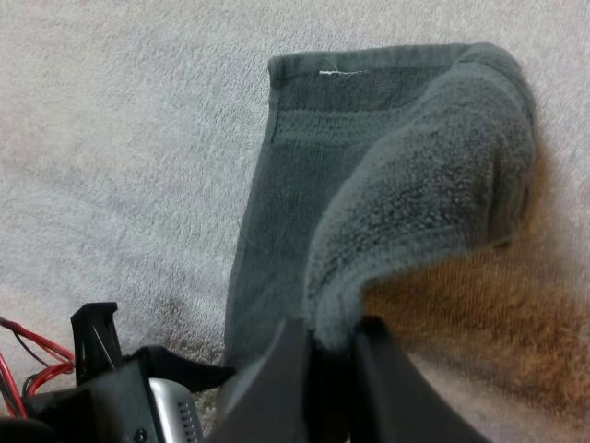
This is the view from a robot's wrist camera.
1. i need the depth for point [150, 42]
Around 485 millimeters.
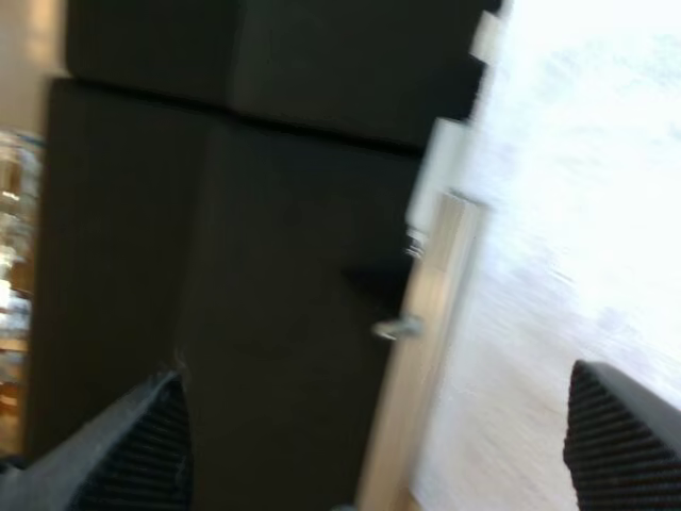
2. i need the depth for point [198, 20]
Around 839 millimeters.
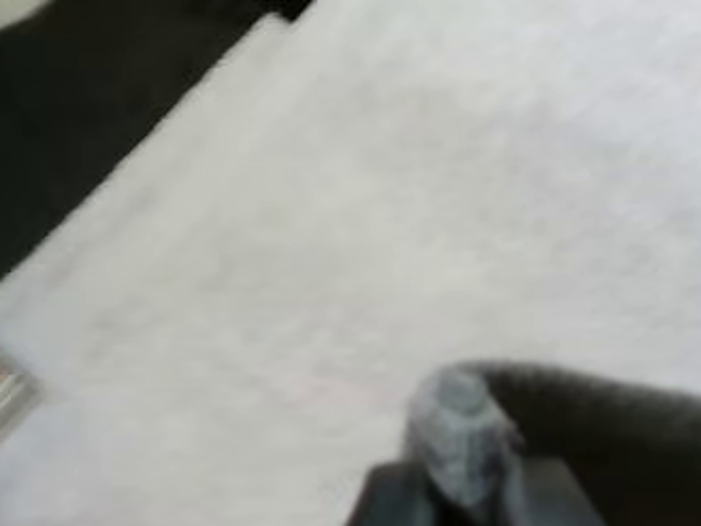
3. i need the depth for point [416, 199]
Around 629 millimeters.
